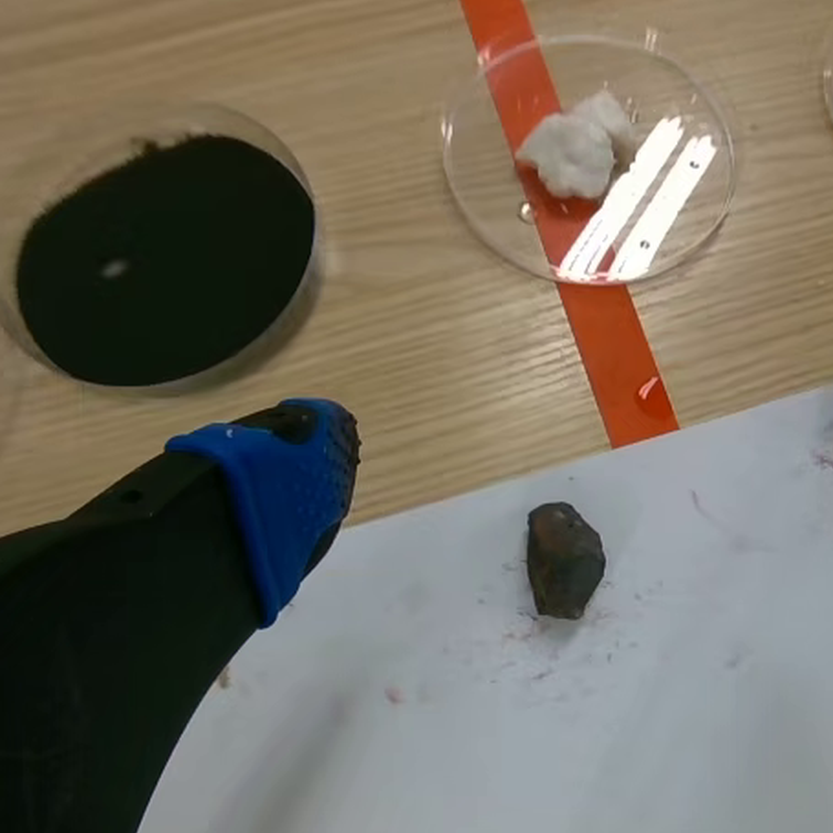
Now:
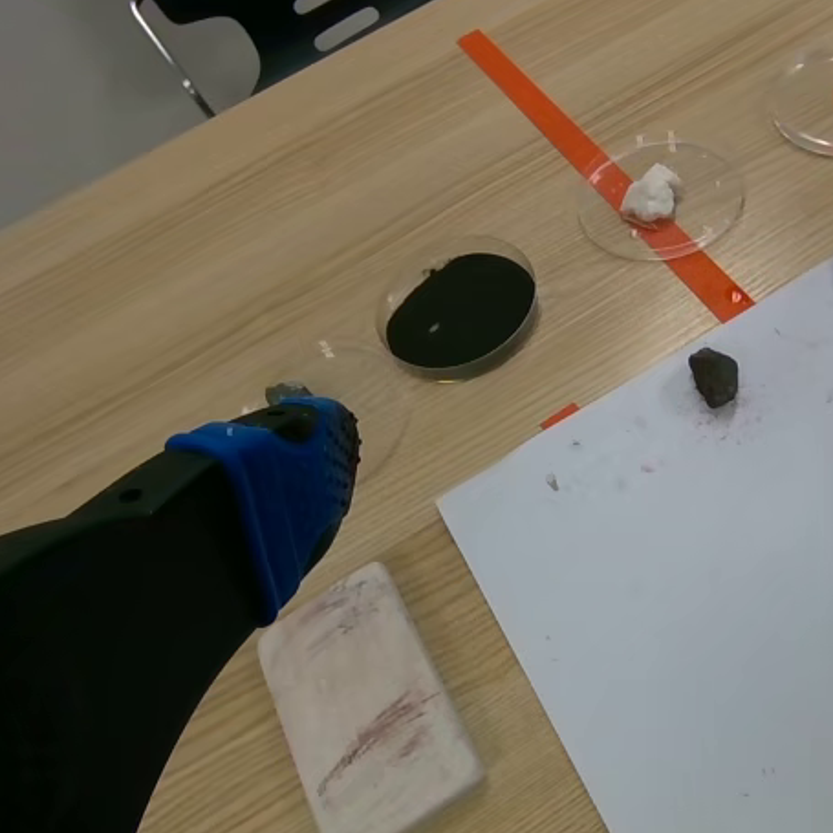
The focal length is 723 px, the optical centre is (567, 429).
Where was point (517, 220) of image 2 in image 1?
[338, 99]
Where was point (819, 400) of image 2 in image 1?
[716, 656]
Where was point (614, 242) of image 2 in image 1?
[486, 213]
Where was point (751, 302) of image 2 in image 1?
[672, 424]
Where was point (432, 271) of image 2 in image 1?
[151, 148]
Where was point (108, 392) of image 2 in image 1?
out of view
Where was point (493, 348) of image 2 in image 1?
[199, 361]
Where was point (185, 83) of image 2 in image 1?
out of view
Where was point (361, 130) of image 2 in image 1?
out of view
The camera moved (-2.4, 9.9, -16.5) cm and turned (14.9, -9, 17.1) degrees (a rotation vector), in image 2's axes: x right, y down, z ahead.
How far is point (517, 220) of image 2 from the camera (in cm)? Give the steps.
Same point in image 1: (338, 99)
Lens distortion: small
Without the rotation = (338, 99) rotated by (-14.9, 9, -17.1) degrees = (417, 368)
Shift in y = 368 - 220 = 148 px
Pixels from centre = 368 - 429 = -61 px
Depth = (focal length * move down - pixels from centre * move ahead) / shift = (723 * 9.9 - (-61) * (-16.5)) / 148 = (7157.7 - 1006.5) / 148 = 6151.2 / 148 = 41.6 cm
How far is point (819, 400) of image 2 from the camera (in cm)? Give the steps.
Same point in image 1: (716, 656)
Lens distortion: small
Without the rotation = (716, 656) rotated by (-14.9, 9, -17.1) degrees = (969, 819)
Shift in y = 819 - 400 = 419 px
Pixels from centre = 819 - 429 = 390 px
Depth = (focal length * move down - pixels from centre * move ahead) / shift = (723 * 9.9 - 390 * (-16.5)) / 419 = (7157.7 - (-6435)) / 419 = 13592.7 / 419 = 32.4 cm
